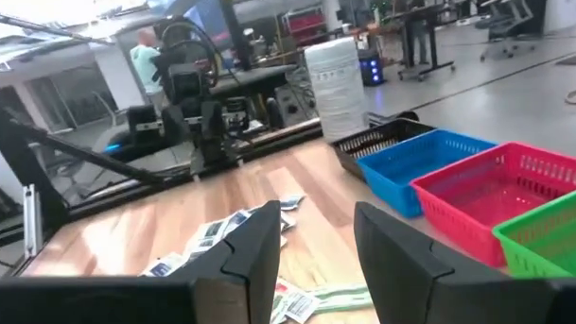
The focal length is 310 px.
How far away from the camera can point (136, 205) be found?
2.186 feet

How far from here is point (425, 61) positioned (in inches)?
173.69

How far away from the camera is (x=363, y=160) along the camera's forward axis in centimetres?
45.3

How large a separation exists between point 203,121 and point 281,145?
28.8cm

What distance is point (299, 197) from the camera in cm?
50.8

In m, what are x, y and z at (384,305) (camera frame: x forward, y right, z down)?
(0.081, 0.026, 0.038)

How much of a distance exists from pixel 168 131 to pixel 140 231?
0.658 feet

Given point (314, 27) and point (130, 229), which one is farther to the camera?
point (314, 27)

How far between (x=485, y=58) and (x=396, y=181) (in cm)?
504.5

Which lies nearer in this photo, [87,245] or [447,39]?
[87,245]

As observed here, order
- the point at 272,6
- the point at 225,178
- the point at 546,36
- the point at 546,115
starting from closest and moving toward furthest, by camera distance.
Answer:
the point at 225,178, the point at 546,115, the point at 272,6, the point at 546,36

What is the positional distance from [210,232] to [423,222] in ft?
1.00

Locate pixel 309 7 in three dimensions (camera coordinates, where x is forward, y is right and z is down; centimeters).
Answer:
(367.7, 26.1, -186.9)

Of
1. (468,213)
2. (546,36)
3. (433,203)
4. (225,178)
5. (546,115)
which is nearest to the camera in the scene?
(433,203)

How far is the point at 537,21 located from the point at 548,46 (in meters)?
0.46

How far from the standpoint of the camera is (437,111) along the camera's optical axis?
3140 millimetres

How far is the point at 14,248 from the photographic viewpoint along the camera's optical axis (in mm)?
622

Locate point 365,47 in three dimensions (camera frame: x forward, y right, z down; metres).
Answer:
(4.340, 1.100, -1.626)

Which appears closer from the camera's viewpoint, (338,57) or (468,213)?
(468,213)

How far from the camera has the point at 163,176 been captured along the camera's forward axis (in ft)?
2.33

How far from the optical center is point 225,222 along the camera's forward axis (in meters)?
0.49

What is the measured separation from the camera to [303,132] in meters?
0.77

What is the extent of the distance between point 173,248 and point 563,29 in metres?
5.89
